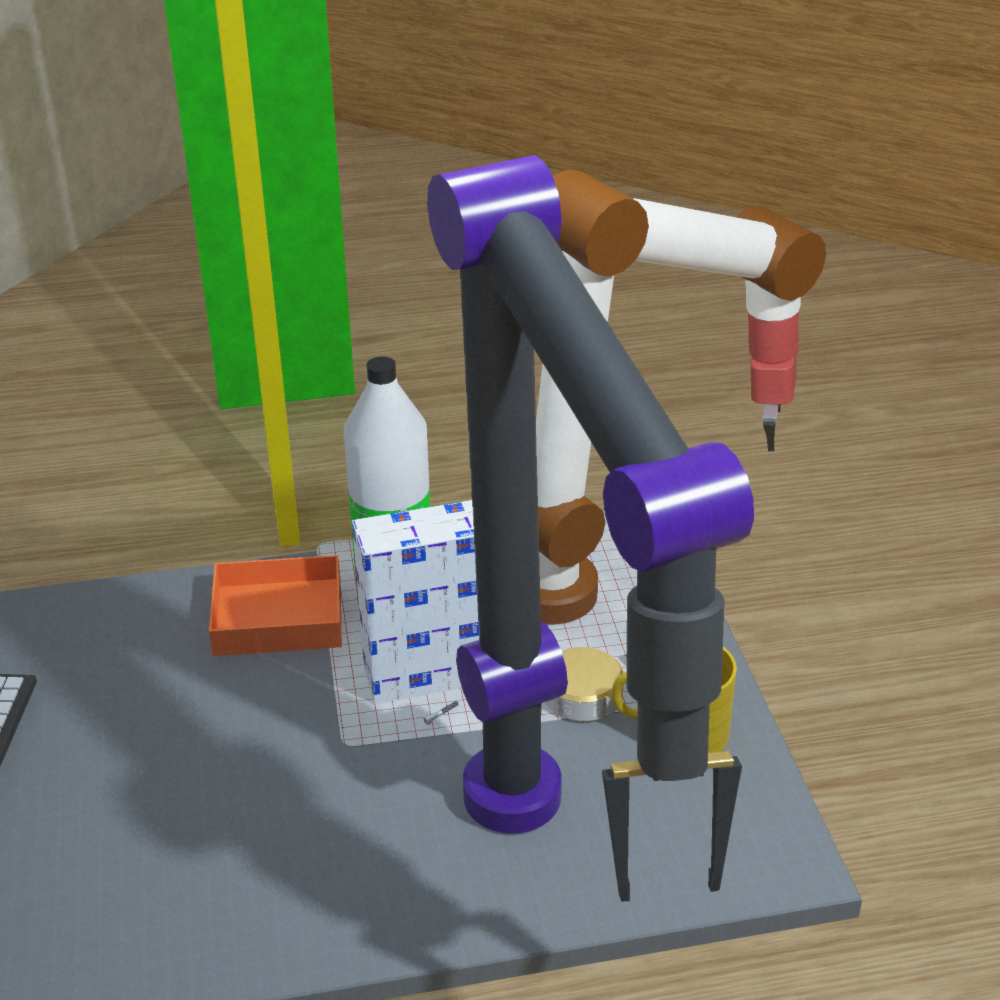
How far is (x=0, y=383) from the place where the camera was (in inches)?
151.71

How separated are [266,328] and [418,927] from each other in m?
1.779

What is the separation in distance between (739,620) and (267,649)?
5.167ft

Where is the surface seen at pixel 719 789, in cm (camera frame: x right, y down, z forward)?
(16.6, 22.0, 118.4)

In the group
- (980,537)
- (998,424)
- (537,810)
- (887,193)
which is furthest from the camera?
(887,193)

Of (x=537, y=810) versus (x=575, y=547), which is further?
(x=575, y=547)

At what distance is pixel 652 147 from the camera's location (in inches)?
182.45

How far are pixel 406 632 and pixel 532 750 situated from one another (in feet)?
0.679

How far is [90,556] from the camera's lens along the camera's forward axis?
3.291 metres

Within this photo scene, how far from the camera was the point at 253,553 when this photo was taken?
329.4cm

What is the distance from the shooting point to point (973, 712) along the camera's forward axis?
2888 millimetres

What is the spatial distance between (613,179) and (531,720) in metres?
3.532

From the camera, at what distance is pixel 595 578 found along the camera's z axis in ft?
5.772

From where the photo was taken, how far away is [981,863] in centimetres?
259.9

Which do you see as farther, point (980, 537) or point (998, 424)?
point (998, 424)

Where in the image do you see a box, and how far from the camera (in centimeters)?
(415, 598), 157.7 centimeters

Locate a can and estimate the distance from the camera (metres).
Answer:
[587, 685], 1.615 metres

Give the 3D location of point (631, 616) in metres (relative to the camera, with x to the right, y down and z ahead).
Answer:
(0.094, 0.083, 1.113)

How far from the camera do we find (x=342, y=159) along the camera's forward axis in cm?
491.6
